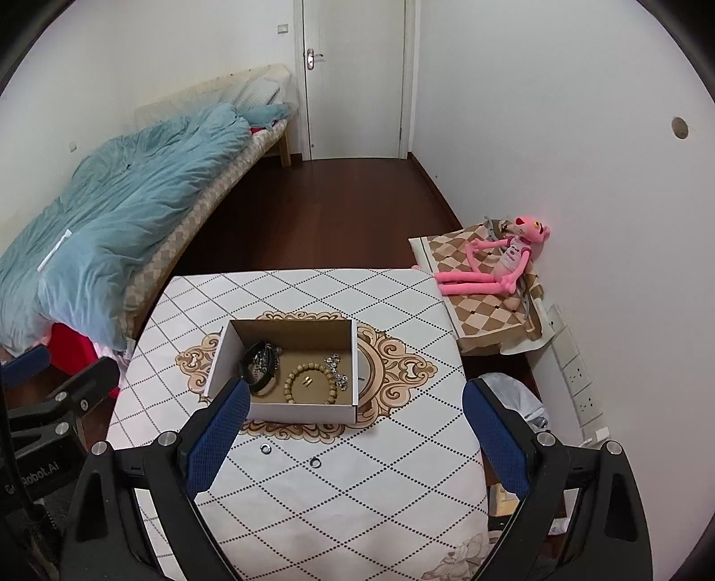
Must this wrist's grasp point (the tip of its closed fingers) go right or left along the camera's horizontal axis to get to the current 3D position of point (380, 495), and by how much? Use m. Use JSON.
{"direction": "right", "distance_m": 0.028}

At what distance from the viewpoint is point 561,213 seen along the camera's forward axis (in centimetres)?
57.7

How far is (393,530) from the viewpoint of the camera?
0.778 ft

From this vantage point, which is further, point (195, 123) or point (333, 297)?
point (195, 123)

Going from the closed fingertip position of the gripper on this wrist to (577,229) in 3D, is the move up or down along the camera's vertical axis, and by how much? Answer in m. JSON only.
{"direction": "up", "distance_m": 0.228}

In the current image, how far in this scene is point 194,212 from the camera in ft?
2.495

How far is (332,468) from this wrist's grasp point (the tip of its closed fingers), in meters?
0.233

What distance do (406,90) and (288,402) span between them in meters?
2.399

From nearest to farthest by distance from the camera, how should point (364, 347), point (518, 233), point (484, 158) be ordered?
point (364, 347), point (518, 233), point (484, 158)

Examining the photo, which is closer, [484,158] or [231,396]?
[231,396]

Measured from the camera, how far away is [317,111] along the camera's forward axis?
73.96 inches

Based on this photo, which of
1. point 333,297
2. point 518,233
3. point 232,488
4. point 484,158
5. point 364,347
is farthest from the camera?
point 484,158

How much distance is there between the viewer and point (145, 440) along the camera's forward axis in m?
0.287

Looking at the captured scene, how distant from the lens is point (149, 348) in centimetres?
39.9

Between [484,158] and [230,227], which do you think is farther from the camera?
[230,227]

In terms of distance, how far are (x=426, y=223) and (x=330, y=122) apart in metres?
1.335

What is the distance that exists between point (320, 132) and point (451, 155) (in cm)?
127.6

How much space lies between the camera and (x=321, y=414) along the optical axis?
301 mm

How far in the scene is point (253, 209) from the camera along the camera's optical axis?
1616 millimetres

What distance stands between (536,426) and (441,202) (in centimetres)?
137.7

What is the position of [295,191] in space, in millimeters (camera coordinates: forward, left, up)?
(1763, 415, 771)

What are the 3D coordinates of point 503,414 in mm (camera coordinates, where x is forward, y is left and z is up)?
(79, -51, -38)

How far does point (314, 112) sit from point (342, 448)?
7.853 feet

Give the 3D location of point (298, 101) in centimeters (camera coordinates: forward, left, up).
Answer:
(174.3, 45.4, 162.6)

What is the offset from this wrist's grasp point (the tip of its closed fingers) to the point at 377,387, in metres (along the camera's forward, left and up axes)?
(0.240, -0.029, -0.079)

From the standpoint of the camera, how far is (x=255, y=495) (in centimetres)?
26.2

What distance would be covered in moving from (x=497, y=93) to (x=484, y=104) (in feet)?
0.404
